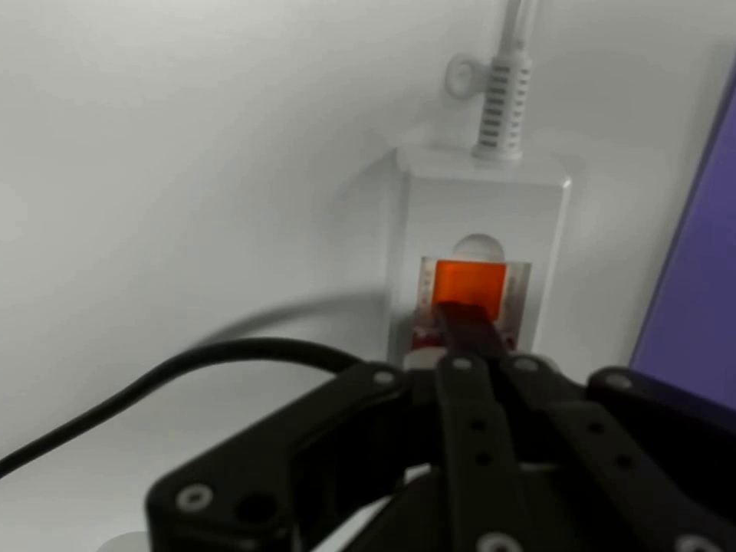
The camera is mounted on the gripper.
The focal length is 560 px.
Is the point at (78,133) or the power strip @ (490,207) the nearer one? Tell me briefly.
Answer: the power strip @ (490,207)
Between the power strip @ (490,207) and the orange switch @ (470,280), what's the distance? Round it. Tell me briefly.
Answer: Around 2 cm, point to point.
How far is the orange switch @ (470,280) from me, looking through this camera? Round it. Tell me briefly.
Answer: Roughly 16 cm from the viewpoint.
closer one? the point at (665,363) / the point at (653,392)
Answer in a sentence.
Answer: The point at (653,392) is closer to the camera.
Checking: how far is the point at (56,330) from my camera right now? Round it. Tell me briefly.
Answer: Looks like 22 cm.
